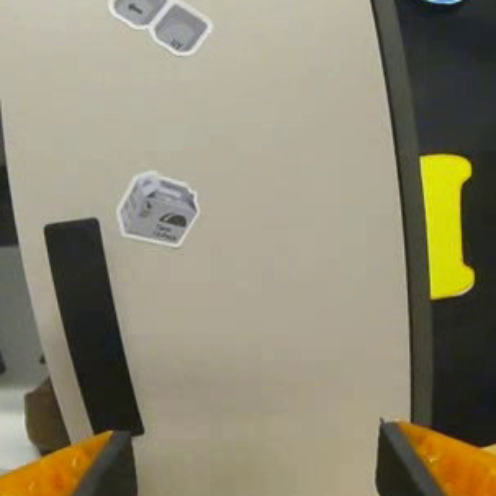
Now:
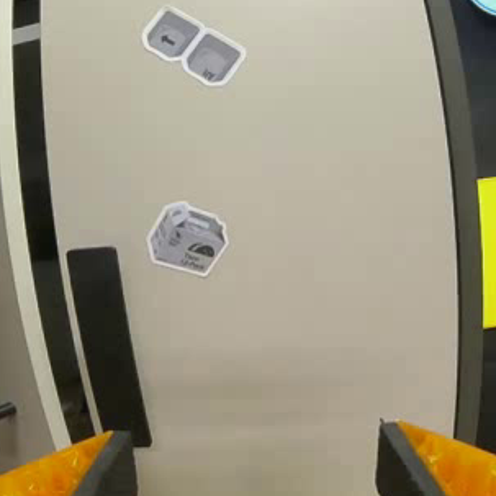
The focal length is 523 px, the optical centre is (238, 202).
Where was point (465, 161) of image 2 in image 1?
[408, 139]
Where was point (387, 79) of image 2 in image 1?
[339, 58]
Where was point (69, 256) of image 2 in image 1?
[45, 231]
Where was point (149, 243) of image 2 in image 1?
[119, 215]
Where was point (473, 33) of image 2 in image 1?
[412, 19]
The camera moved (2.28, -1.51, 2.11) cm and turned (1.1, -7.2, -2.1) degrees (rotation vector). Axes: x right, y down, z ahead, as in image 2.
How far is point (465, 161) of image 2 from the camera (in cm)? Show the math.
In image 1: (408, 139)
Lens distortion: too large to triangulate
Depth by eye ≈ 31.8 cm
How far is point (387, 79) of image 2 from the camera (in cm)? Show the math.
In image 1: (339, 58)
Lens distortion: too large to triangulate
Depth by eye ≈ 32.1 cm
